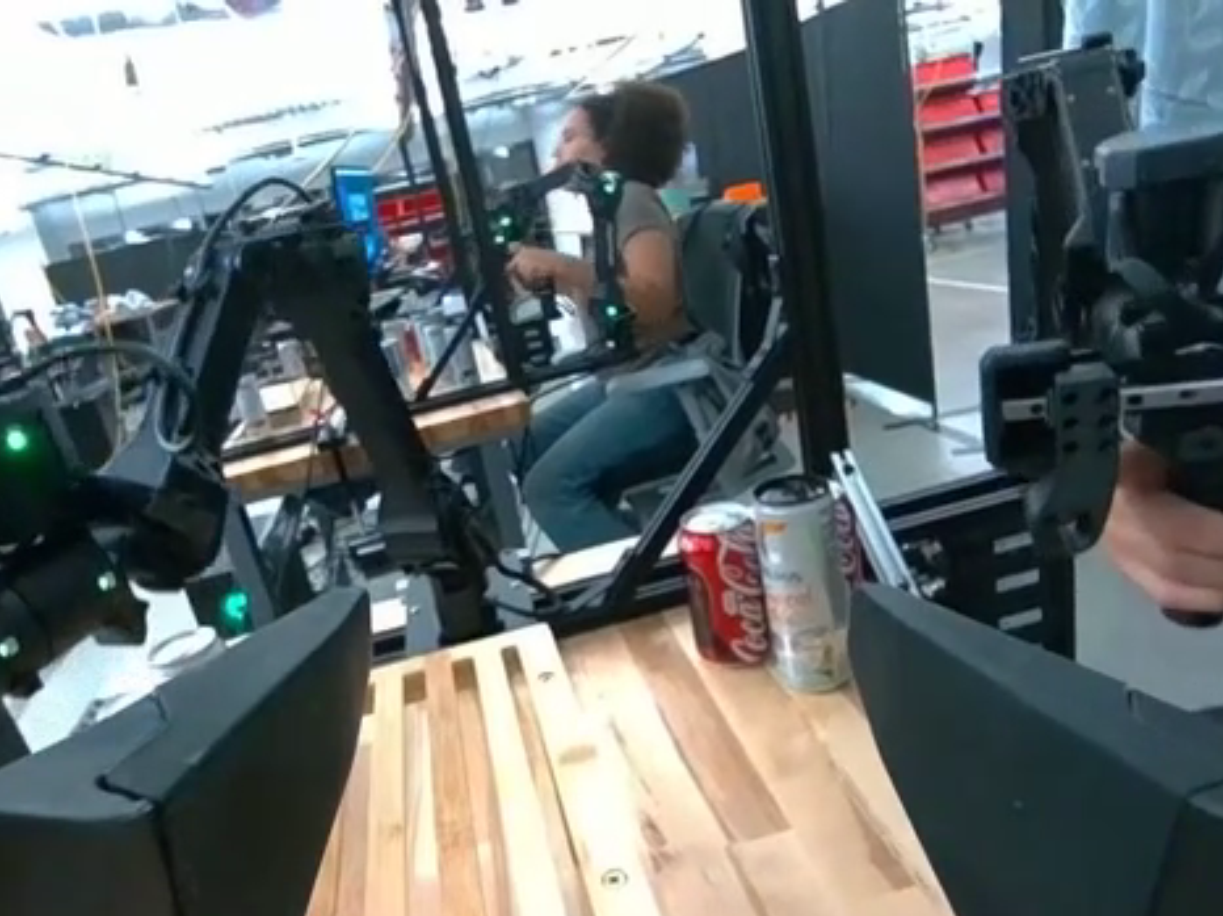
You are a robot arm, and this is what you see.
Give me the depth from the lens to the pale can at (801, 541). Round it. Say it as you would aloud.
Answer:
Sixty-one centimetres
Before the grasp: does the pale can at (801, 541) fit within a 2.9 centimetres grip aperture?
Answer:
No
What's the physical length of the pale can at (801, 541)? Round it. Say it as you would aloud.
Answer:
Seventeen centimetres
